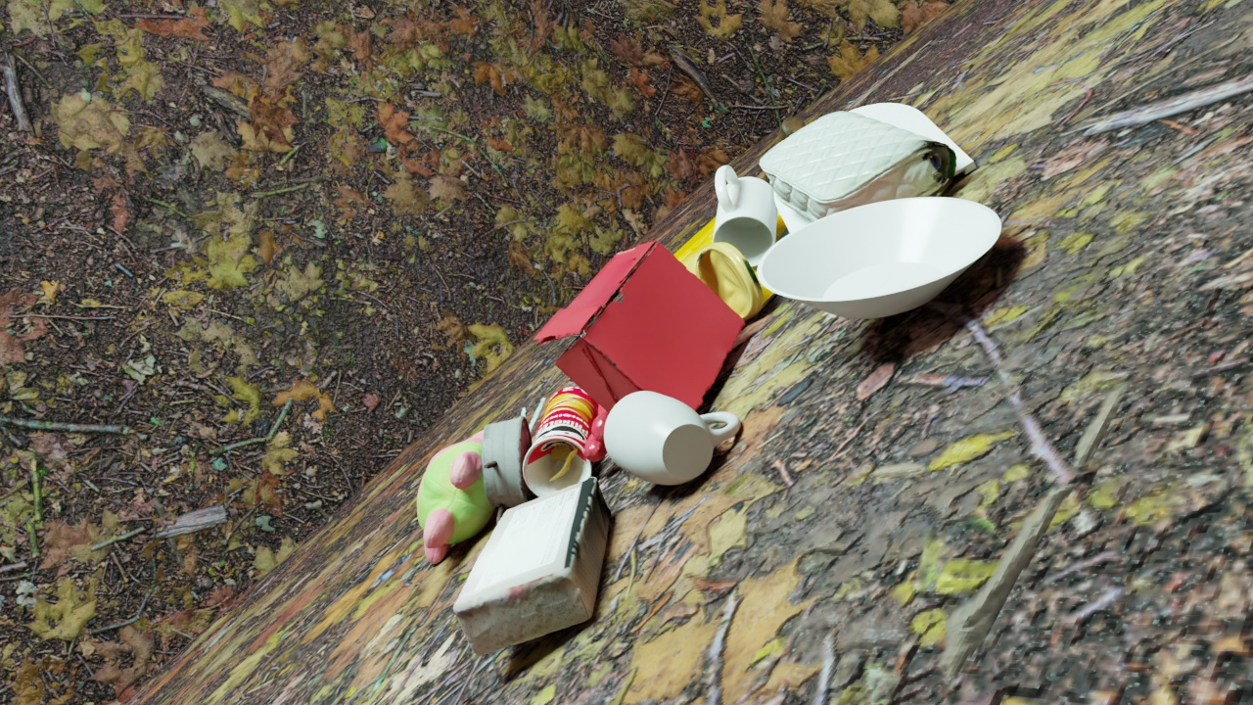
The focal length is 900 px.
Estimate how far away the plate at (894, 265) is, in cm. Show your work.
Edge pixels: (762, 284), (1001, 224)
Physical size ≈ 18.4 cm
Size in the image = √((1001 - 762)² + (284 - 224)²) = 246 px
Depth = focal length × physical size / size in the image = 900 × 18.4 / 246 = 67.3 cm
